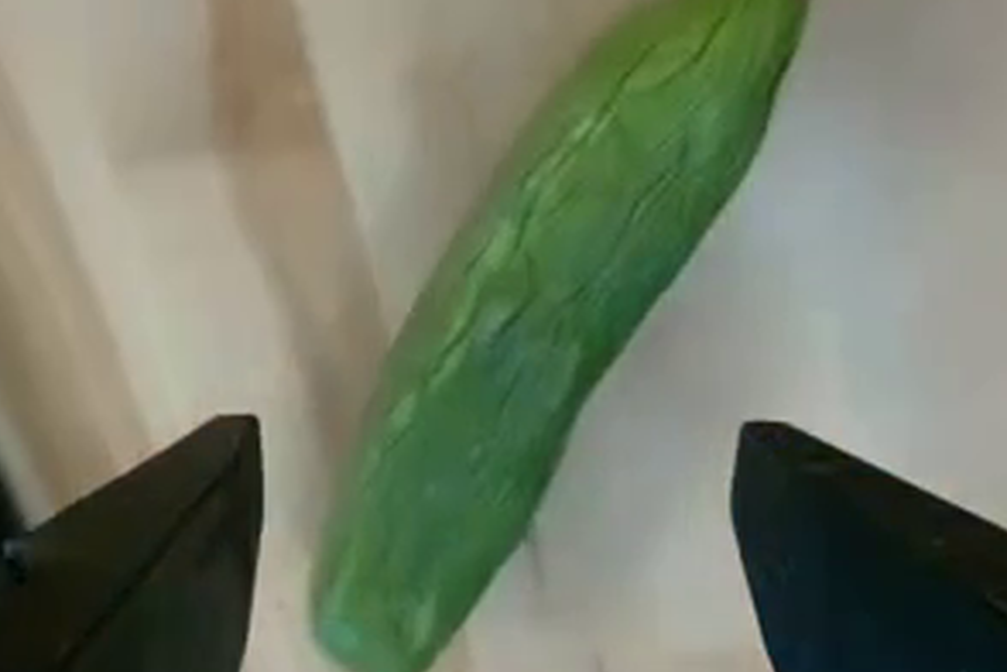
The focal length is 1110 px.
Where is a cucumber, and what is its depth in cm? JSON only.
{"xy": [556, 296], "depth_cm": 17.7}
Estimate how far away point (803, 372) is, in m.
0.21
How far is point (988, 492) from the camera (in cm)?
22.3
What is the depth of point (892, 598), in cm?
7.9
